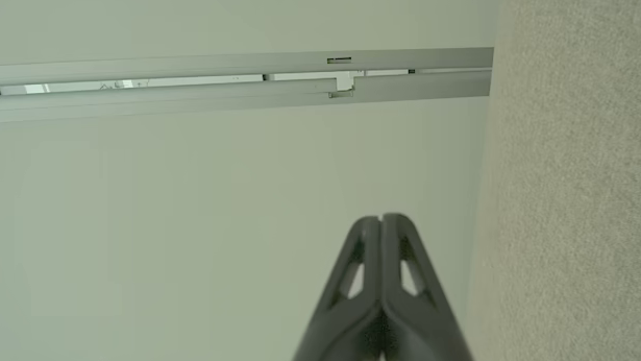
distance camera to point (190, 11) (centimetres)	71.7
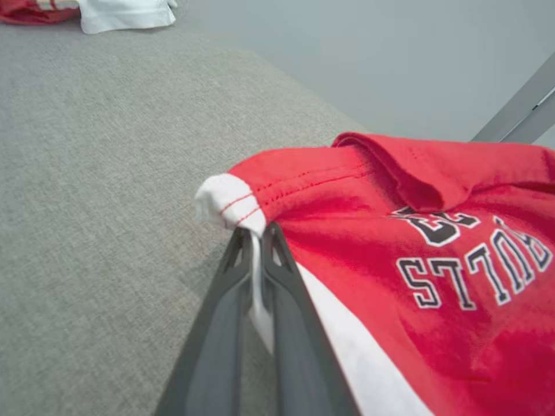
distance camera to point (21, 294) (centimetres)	10.8
